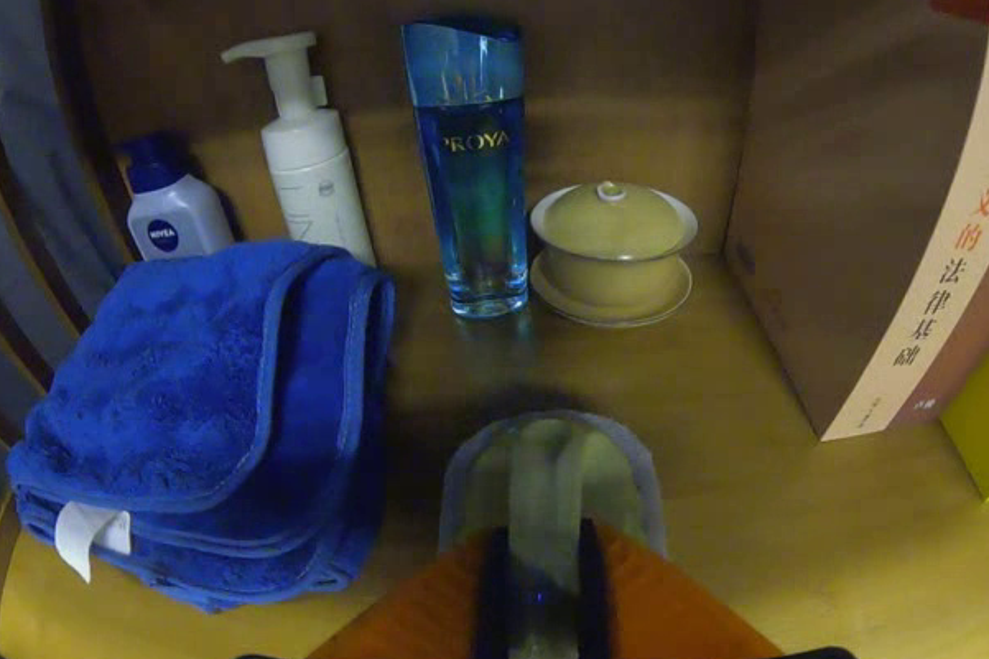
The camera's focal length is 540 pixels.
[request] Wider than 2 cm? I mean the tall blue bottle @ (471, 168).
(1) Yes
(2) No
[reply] (1) Yes
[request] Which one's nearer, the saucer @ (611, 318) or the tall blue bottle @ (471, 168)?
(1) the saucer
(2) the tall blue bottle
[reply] (2) the tall blue bottle
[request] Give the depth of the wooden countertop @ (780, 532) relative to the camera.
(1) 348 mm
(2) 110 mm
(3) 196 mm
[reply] (3) 196 mm
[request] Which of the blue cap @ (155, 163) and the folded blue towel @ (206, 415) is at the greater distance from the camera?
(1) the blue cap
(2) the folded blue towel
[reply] (1) the blue cap
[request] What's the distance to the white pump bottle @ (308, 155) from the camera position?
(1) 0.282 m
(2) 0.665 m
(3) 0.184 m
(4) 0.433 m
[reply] (1) 0.282 m
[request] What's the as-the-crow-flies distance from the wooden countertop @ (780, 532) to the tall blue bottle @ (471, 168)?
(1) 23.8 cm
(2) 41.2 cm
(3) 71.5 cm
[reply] (1) 23.8 cm
